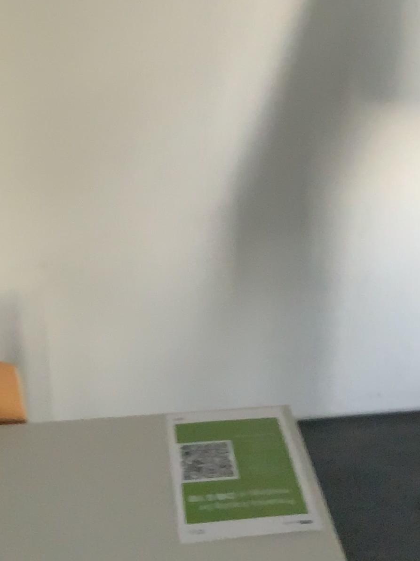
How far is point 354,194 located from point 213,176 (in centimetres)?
44

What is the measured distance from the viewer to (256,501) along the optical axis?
1.18 metres

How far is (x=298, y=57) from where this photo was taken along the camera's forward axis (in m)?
2.02

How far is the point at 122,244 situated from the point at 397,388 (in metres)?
1.08

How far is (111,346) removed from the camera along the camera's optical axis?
2315 millimetres

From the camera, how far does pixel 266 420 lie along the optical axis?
4.49ft

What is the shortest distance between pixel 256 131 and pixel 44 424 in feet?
3.52

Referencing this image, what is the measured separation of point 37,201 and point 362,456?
126 centimetres

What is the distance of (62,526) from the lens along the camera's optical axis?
1133 millimetres

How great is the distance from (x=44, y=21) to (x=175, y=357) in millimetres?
1072

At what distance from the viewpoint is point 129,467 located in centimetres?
126

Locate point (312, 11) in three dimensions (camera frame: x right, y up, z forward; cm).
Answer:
(27, 72, 197)

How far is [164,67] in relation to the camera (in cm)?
197

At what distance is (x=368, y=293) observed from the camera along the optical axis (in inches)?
94.8

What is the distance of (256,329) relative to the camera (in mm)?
2383

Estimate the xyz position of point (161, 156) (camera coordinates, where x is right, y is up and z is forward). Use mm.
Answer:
(-136, 345, 2080)

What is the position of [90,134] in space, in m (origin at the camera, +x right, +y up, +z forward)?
(-0.32, 0.39, 2.01)
